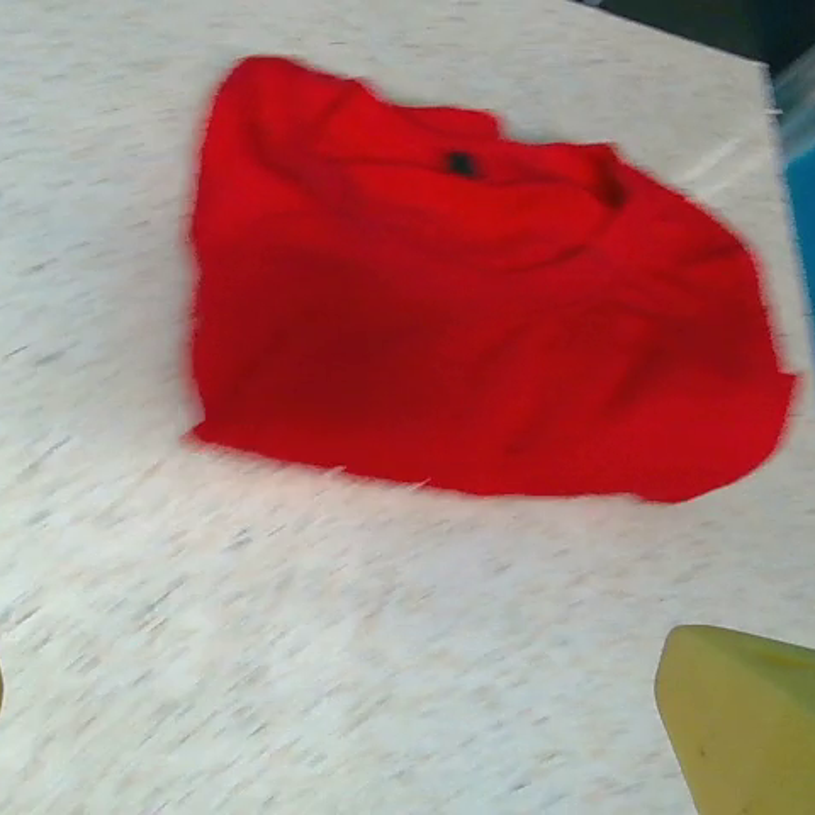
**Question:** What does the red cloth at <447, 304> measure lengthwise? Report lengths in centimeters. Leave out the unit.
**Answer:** 25.7

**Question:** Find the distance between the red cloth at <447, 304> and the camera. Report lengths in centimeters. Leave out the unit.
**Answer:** 27.1

